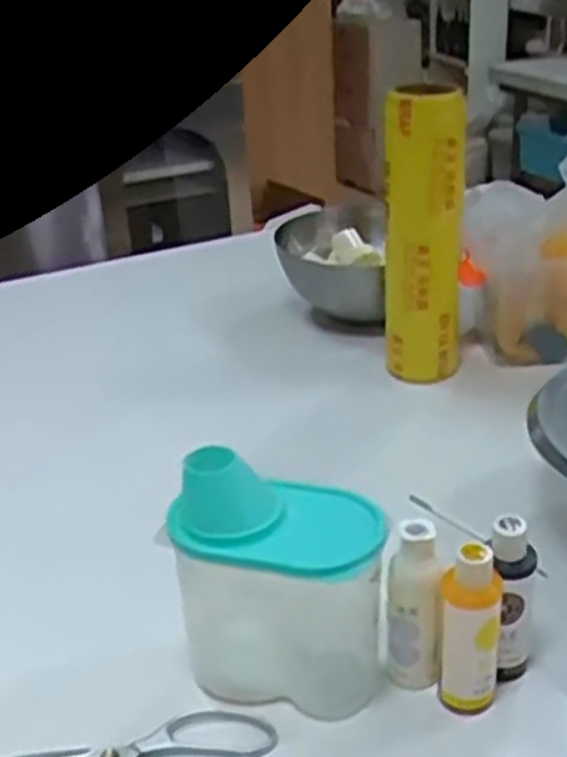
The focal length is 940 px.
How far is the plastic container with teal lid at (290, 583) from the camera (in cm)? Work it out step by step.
Edge pixels: (230, 448), (230, 702)
Actual size ≈ 20.0 cm
Size in the image = 702 - 448 = 254 px
Distance = focal length × actual size / size in the image = 940 × 20.0 / 254 = 74.0 cm
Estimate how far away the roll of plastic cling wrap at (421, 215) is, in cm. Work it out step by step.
Edge pixels: (424, 83), (424, 383)
Actual size ≈ 38.3 cm
Size in the image = 383 - 83 = 300 px
Distance = focal length × actual size / size in the image = 940 × 38.3 / 300 = 120.0 cm
